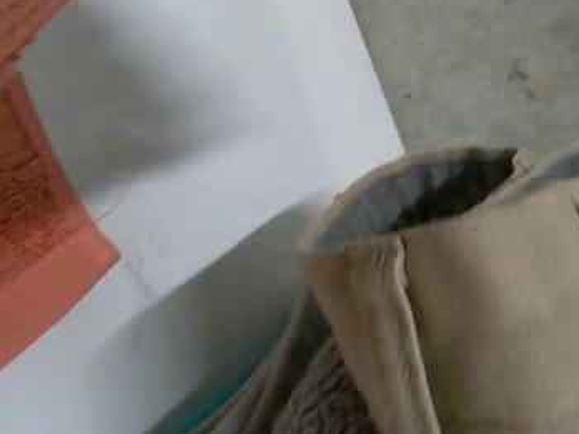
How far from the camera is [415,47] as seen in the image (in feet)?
1.802

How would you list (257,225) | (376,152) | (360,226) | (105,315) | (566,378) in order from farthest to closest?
1. (376,152)
2. (257,225)
3. (360,226)
4. (105,315)
5. (566,378)

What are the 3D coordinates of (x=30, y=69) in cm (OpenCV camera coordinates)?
(-8.2, -4.7, 19.9)

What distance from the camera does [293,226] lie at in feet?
1.105

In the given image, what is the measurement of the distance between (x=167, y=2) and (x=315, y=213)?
0.143 meters

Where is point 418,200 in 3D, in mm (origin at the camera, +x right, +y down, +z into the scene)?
(53, -8, 279)

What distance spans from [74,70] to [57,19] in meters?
0.019

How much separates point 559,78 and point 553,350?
0.454 meters

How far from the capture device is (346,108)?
18.34 inches

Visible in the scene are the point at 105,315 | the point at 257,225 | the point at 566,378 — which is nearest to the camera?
the point at 566,378

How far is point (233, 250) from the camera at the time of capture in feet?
0.918

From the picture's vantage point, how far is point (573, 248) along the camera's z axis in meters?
0.122

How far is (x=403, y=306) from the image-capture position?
0.121m

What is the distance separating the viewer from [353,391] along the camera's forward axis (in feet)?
0.532

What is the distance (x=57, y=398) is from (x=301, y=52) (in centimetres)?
29.1

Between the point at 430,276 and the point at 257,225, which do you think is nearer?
the point at 430,276

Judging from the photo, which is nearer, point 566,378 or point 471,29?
point 566,378

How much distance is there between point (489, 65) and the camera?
1.746ft

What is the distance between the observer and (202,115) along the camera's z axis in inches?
11.20

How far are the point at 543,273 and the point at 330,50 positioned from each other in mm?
377

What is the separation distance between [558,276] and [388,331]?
3.1 cm

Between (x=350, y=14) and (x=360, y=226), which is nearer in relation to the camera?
(x=360, y=226)

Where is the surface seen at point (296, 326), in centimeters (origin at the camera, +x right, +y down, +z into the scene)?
(0.2, 3.6, 22.7)
